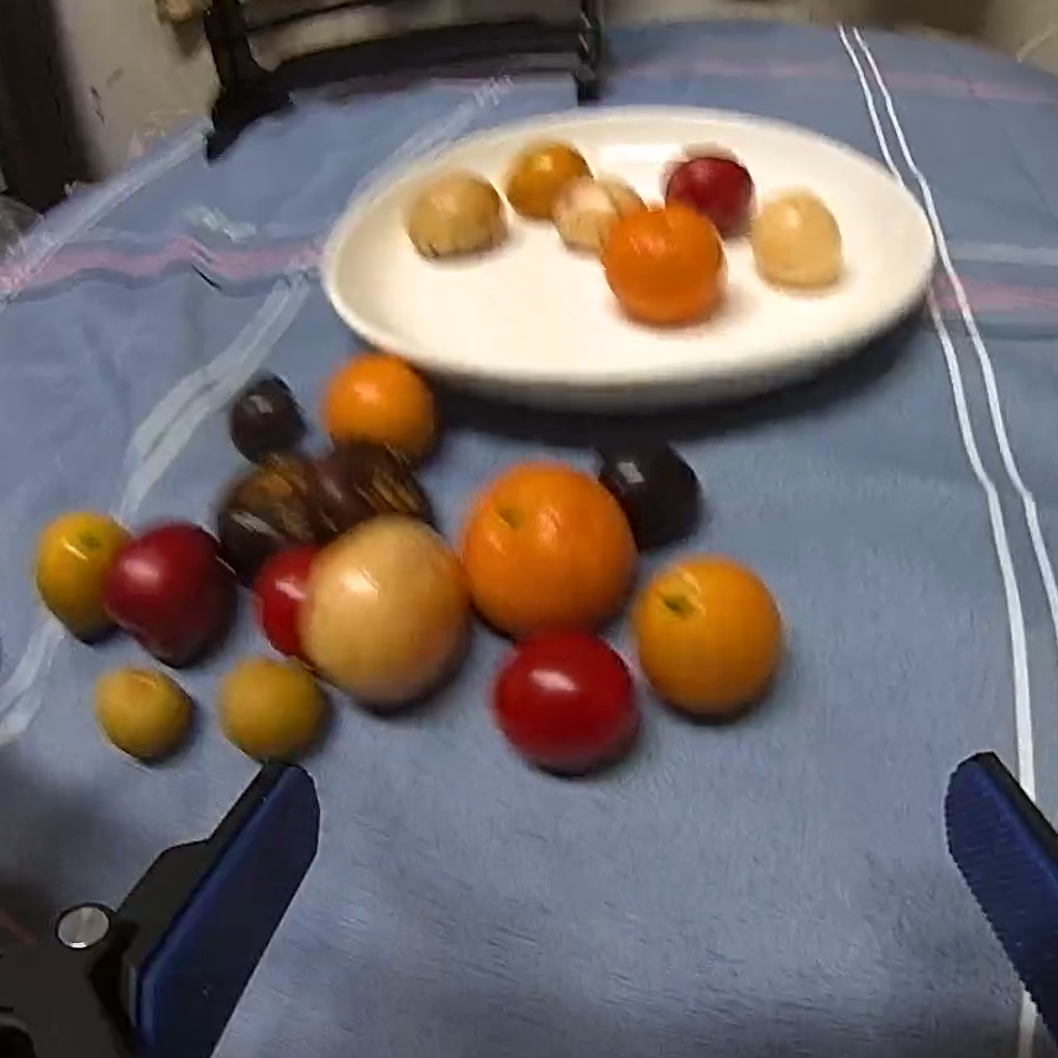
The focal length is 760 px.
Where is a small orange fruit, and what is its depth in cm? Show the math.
Position in the image: (546, 546)
Opposite edges: (461, 557), (631, 537)
Size in pixels = sqrt((631 - 461)^2 + (557 - 537)^2) = 171 px
Physical size ≈ 4.2 cm
Depth = focal length * physical size / size in pixels = 760 * 4.2 / 171 = 18.7 cm
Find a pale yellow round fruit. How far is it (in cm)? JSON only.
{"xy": [141, 708], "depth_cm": 16.7}
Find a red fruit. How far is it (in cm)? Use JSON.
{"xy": [168, 591], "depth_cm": 18.0}
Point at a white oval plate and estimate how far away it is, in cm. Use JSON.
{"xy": [525, 323], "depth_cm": 28.8}
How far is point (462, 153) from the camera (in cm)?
35.3
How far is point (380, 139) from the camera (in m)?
0.465
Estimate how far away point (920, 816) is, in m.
0.157
